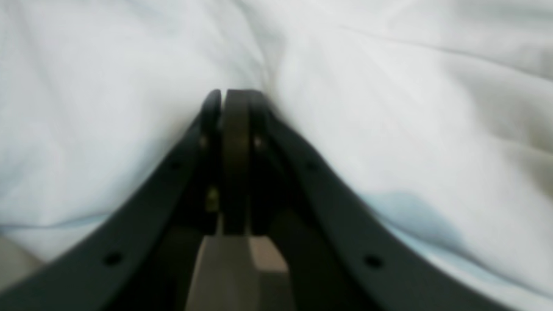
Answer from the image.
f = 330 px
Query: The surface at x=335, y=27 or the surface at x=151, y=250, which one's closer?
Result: It's the surface at x=151, y=250.
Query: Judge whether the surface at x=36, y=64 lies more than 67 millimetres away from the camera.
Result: yes
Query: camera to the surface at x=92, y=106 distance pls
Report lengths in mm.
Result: About 142 millimetres from the camera.
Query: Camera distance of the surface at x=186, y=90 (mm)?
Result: About 142 millimetres.
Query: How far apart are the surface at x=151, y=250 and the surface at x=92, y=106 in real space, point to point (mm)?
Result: That's roughly 110 millimetres.
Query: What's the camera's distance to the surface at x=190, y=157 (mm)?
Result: I'd say 86 millimetres.
